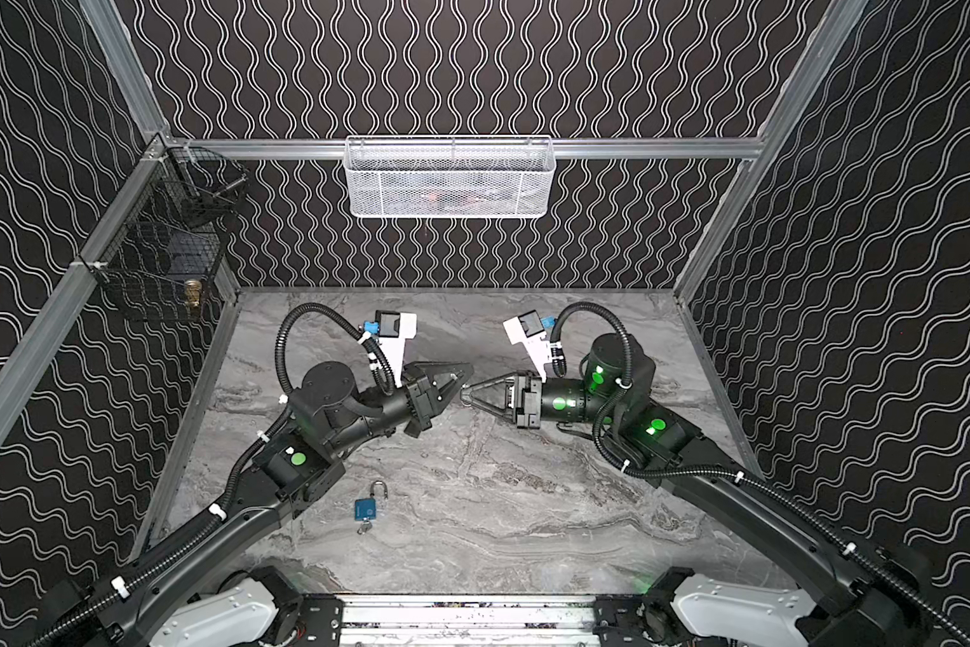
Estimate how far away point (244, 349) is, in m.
1.11
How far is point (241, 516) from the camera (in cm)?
47.7
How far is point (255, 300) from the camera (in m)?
1.21
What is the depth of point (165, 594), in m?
0.42
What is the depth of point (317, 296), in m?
1.21
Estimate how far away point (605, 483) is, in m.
0.91
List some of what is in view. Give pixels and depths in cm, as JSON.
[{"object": "blue padlock", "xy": [364, 508], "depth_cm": 86.3}, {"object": "brass bell", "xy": [192, 286], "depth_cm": 82.3}, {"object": "black wire basket", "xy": [155, 262], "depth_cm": 94.2}]
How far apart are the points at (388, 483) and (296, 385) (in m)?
0.31
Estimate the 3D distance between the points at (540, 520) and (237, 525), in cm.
57.0
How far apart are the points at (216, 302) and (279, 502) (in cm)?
86.2
